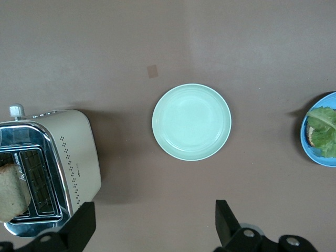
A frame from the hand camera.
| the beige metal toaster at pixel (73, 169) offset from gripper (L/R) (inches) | left 7.6 |
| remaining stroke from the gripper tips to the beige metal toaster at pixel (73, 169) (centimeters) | 26.1 |
